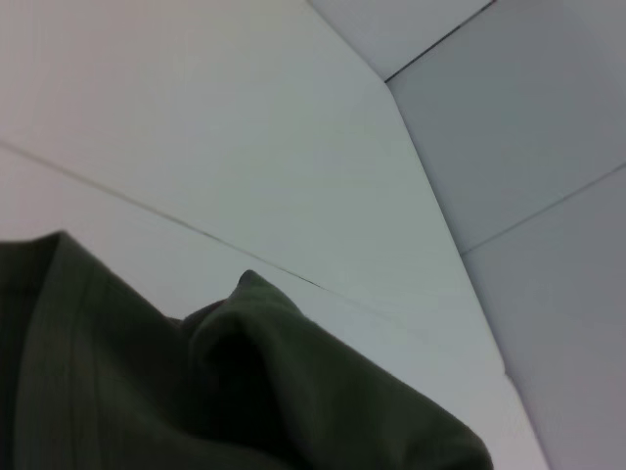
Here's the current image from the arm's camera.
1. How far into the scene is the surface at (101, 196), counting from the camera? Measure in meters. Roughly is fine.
about 0.33m
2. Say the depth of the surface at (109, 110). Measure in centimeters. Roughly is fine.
about 38cm
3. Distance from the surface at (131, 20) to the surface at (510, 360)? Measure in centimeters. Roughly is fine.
about 65cm
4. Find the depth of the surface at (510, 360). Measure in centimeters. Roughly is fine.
about 83cm
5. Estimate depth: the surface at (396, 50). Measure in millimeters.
about 1048mm
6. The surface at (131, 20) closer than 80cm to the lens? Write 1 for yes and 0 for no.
1
